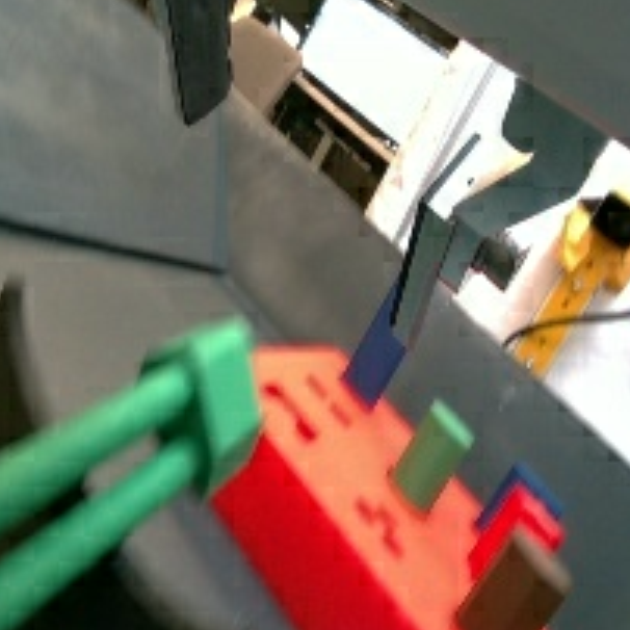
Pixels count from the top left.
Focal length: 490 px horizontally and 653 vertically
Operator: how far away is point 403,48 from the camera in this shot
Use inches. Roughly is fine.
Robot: 79 inches
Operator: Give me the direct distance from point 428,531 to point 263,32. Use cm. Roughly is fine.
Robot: 186 centimetres
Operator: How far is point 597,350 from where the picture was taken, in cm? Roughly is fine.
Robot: 60 centimetres
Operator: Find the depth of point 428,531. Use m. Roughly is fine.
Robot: 0.33 metres
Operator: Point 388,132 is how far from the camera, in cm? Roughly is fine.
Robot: 202 centimetres
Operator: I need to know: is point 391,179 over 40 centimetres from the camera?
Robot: Yes
